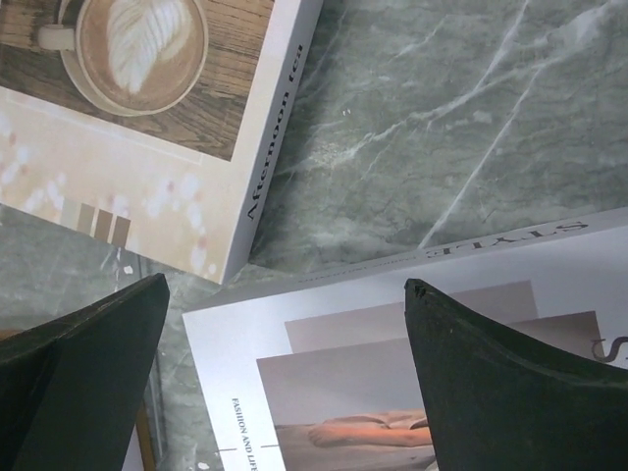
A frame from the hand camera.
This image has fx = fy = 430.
Prompt: Along the viewing direction, how far away is the surface at column 410, row 104?
Response: 8.6 inches

Prompt: Along the viewing direction, how far away is the surface at column 331, row 306?
Response: 7.9 inches

Prompt: Along the viewing direction, how far away is the surface at column 625, row 186?
Response: 7.8 inches

